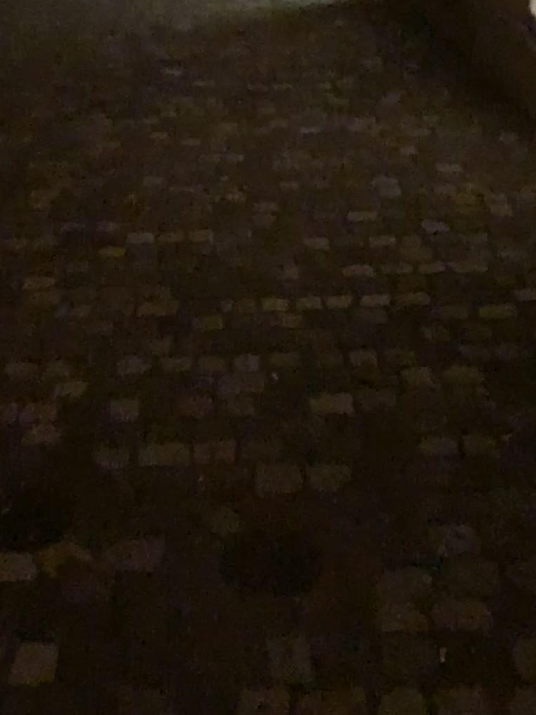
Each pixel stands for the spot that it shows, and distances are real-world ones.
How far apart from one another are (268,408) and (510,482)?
0.55 m

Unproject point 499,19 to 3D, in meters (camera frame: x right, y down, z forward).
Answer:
(0.93, -1.35, 4.57)

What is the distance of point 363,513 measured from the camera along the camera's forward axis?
6.71 ft

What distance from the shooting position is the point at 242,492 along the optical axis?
2.12 meters

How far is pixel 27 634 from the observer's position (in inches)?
69.6

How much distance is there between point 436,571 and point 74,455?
792 millimetres

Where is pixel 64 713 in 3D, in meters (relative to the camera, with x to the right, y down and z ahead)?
(-0.30, 0.53, 1.61)

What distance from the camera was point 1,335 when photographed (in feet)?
9.03

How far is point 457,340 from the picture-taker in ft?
8.69

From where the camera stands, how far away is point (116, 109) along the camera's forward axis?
178 inches

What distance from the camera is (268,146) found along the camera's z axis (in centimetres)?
405

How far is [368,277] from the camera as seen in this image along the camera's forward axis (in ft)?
9.82

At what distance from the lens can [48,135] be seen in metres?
4.23

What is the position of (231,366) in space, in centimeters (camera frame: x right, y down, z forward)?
(-8, 2, 256)
